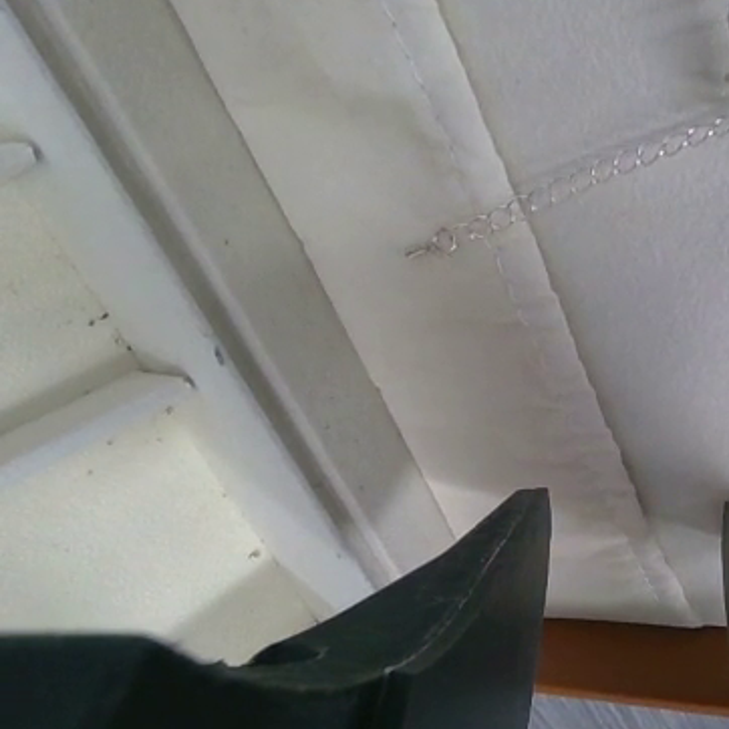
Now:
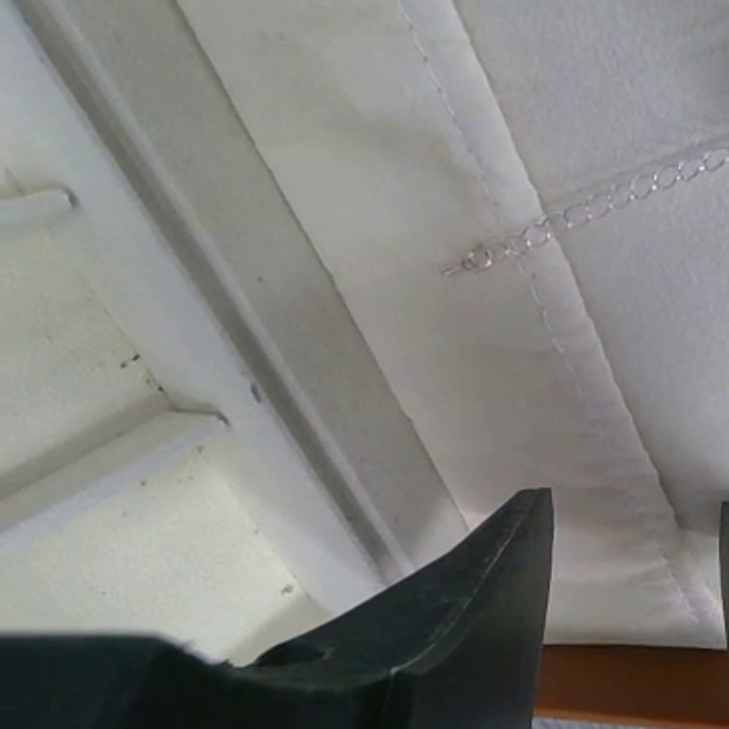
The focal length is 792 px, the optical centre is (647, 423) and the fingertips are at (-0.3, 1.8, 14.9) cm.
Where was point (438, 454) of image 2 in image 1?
[405, 424]
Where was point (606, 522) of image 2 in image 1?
[570, 497]
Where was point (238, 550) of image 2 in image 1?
[205, 513]
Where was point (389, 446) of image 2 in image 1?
[356, 414]
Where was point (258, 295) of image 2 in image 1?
[225, 258]
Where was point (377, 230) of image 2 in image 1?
[346, 196]
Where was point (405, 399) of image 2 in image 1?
[373, 368]
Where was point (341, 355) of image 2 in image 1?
[309, 321]
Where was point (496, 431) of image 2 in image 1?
[462, 404]
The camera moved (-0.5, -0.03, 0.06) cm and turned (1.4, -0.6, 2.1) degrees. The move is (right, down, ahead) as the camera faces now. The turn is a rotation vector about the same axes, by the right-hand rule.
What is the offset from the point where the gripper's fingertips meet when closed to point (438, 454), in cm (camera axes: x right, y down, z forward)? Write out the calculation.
Match in image 1: (405, 424)
Lens distortion: small
With the camera's turn undone = (405, 424) rotated by (-1.4, 0.6, -2.1) degrees = (414, 452)
Parallax in x = 414 − 438 = -24 px
Pixels from centre = 414 − 647 = -233 px
Depth = (focal length × move right − pixels from centre × move ahead) ÷ parallax = (792 × (-0.5) − (-233) × 0.06) ÷ (-24) = (-396 − (-13.98)) ÷ (-24) = -382.02 ÷ (-24) = 15.9 cm
Right of the camera = (x − centre x) × depth ÷ focal length = (438 − 647) × 15.9 ÷ 792 = -4.2 cm
Down from the camera = (y − centre y) × depth ÷ focal length = (454 − 423) × 15.9 ÷ 792 = 0.6 cm
Offset = (right, down, depth) − fingertips = (-4.2, 0.6, 15.9) − (-0.3, 1.8, 14.9) = (-3.9, -1.2, 1.0) cm
Between the fingers? no
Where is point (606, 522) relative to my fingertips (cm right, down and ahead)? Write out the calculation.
Match in image 1: (570, 497)
Lens distortion: small
With the camera's turn undone = (570, 497) rotated by (-1.4, 0.6, -2.1) degrees = (581, 519)
Parallax in x = 581 − 606 = -25 px
Pixels from centre = 581 − 647 = -66 px
Depth = (focal length × move right − pixels from centre × move ahead) ÷ parallax = (792 × (-0.5) − (-66) × 0.06) ÷ (-25) = (-396 − (-3.96)) ÷ (-25) = -392.04 ÷ (-25) = 15.7 cm
Right of the camera = (x − centre x) × depth ÷ focal length = (606 − 647) × 15.7 ÷ 792 = -0.8 cm
Down from the camera = (y − centre y) × depth ÷ focal length = (522 − 423) × 15.7 ÷ 792 = 2.0 cm
Offset = (right, down, depth) − fingertips = (-0.8, 2.0, 15.7) − (-0.3, 1.8, 14.9) = (-0.5, 0.2, 0.8) cm
Between the fingers? yes
